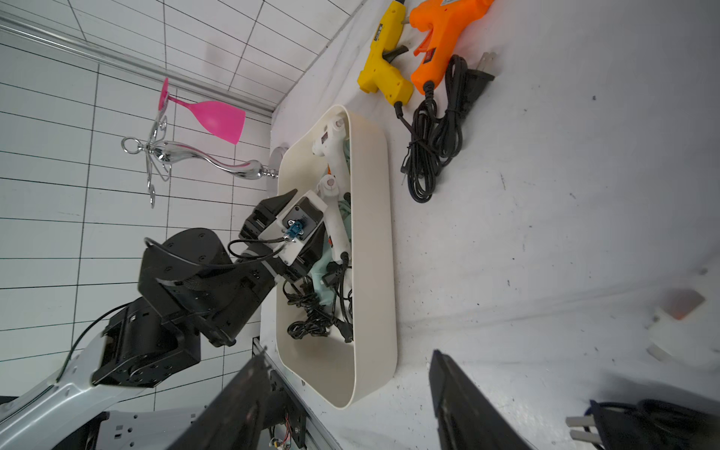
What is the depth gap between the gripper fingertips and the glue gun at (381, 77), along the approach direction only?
About 33.9 cm.
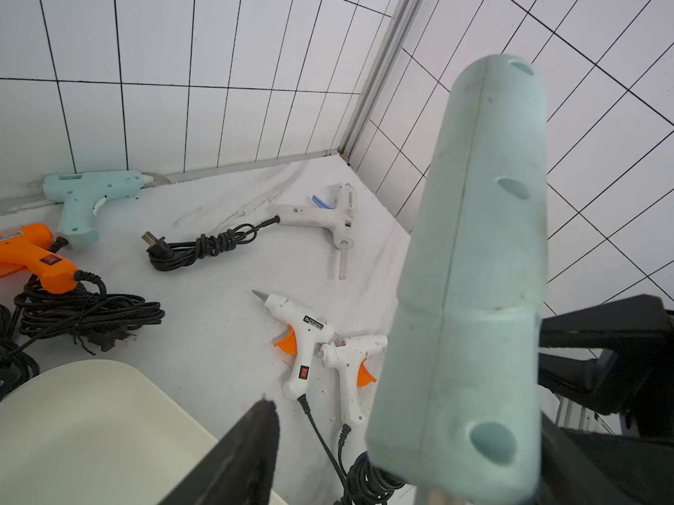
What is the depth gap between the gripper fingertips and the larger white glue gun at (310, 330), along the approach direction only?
About 26.0 cm.
